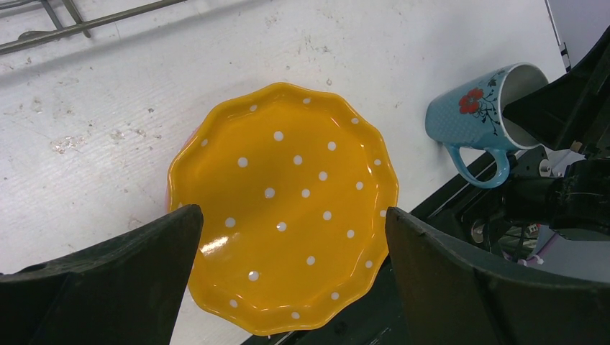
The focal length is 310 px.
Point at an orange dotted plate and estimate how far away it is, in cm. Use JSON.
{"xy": [280, 167], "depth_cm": 25.2}
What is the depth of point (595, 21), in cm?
48.7
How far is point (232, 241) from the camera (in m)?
0.238
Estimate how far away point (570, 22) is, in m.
0.510
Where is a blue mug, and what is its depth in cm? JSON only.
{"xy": [467, 123], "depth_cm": 31.8}
